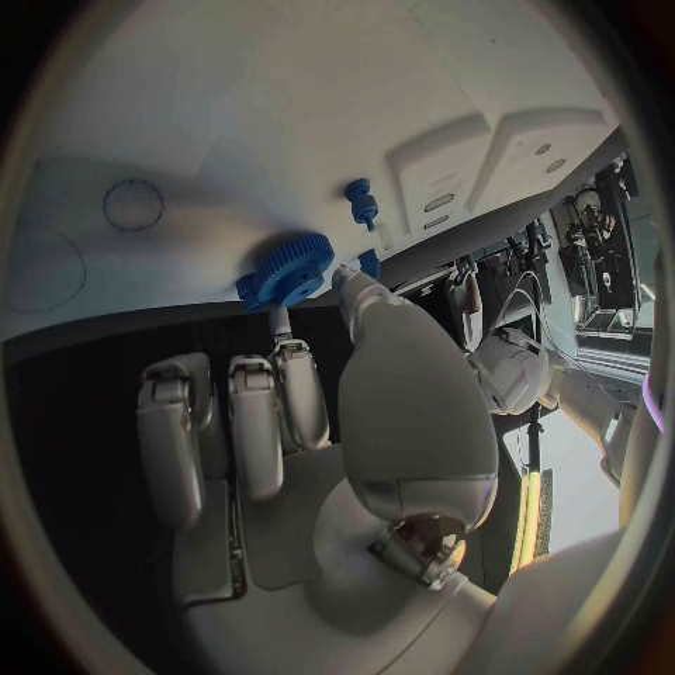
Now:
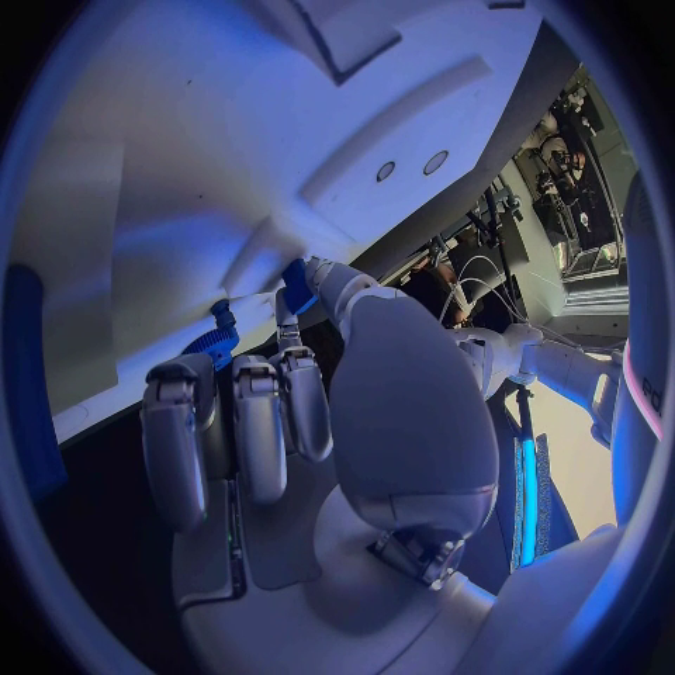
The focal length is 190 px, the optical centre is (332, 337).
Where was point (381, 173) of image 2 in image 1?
[539, 149]
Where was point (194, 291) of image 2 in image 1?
[378, 130]
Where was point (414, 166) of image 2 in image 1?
[547, 159]
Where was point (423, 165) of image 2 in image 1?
[549, 162]
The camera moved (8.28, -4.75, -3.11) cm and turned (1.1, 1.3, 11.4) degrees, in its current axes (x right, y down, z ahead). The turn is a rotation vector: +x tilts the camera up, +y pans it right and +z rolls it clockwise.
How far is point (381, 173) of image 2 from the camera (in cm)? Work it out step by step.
In image 1: (539, 149)
Lens distortion: too large to triangulate
Estimated depth ≈ 8.9 cm
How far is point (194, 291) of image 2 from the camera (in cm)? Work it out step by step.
In image 1: (378, 130)
Lens distortion: too large to triangulate
Estimated depth ≈ 9.1 cm
